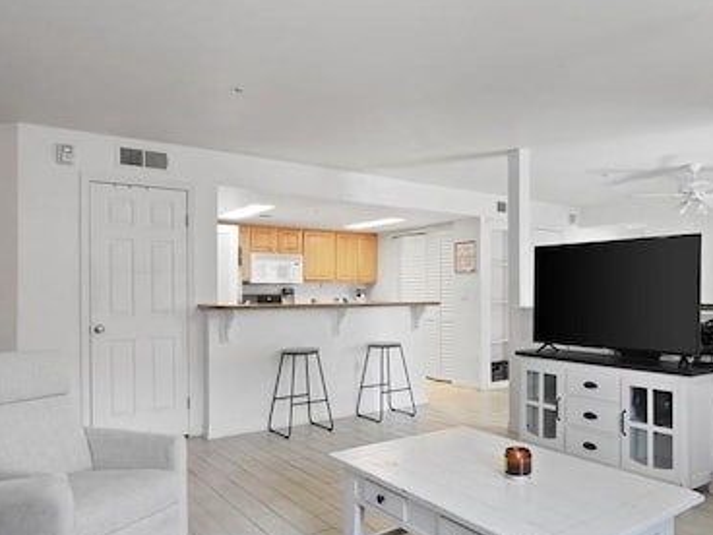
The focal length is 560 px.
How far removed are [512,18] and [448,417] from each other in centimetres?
378

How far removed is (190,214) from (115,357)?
1271mm

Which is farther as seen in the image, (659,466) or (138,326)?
(138,326)

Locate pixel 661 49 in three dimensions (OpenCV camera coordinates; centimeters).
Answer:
(152, -108, 267)

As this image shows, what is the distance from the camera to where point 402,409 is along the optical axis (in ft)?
18.6

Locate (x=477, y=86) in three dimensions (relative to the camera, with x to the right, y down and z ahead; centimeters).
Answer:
(72, -106, 326)

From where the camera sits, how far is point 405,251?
801 cm

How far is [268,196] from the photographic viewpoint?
5484 mm

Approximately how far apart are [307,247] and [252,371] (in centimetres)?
324

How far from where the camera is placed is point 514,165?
469 centimetres

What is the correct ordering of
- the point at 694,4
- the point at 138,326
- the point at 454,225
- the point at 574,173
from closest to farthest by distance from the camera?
the point at 694,4, the point at 138,326, the point at 574,173, the point at 454,225

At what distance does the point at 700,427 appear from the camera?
10.1 feet

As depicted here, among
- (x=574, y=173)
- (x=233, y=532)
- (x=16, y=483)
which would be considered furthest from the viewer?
(x=574, y=173)

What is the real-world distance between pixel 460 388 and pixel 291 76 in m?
4.64

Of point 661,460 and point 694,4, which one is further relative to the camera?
point 661,460

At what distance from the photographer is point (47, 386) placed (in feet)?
8.88

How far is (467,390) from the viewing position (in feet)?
21.7

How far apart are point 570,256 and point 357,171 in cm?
243

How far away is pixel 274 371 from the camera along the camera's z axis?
16.6 feet

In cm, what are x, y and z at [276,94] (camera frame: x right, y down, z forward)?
(-47, -104, 349)

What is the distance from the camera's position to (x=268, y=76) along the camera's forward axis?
3.22m

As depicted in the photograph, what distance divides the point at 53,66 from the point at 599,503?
11.0 ft
